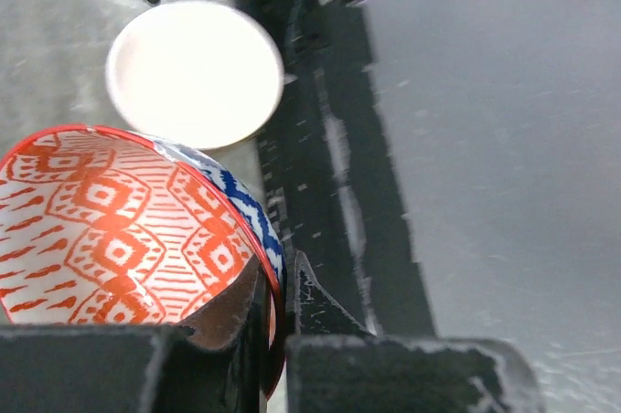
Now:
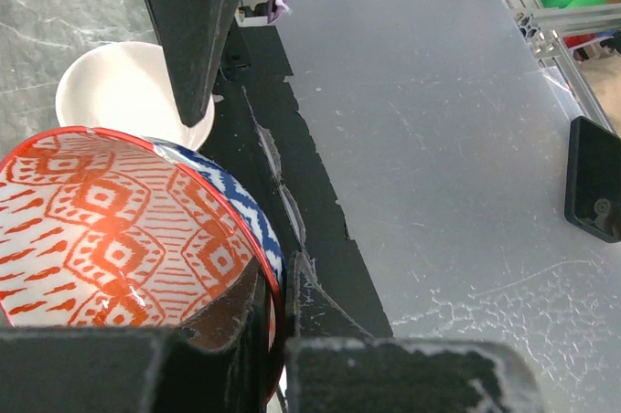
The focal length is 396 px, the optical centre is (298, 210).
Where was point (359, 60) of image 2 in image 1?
[455, 57]
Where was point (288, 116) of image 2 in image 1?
[362, 110]
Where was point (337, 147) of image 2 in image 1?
[415, 153]
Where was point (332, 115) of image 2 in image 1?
[414, 115]
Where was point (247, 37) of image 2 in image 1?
[329, 15]
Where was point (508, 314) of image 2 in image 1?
[596, 386]
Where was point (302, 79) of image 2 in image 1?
[385, 69]
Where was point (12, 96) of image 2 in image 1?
[74, 51]
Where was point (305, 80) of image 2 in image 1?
[389, 72]
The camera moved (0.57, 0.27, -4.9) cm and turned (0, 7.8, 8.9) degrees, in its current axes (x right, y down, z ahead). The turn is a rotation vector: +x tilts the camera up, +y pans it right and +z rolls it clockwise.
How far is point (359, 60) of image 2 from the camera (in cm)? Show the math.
Match in image 1: (455, 57)
Lens distortion: small
With the camera's turn undone = (455, 57) rotated by (0, -7.8, -8.9) degrees = (372, 45)
Shift in y = 45 - 60 = -15 px
Pixels from centre = 45 - 210 = -165 px
Depth = (focal length * move down - pixels from centre * move ahead) / shift = (396 * 0.27 - (-165) * (-4.9)) / (-15) = (106.92 - 808.5) / (-15) = -701.58 / (-15) = 46.8 cm
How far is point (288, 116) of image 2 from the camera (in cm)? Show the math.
Match in image 1: (362, 110)
Lens distortion: small
With the camera's turn undone = (362, 110) rotated by (0, -7.8, -8.9) degrees = (292, 107)
Shift in y = 107 - 116 = -9 px, too small to triangulate
Depth by eye ~ 40.9 cm
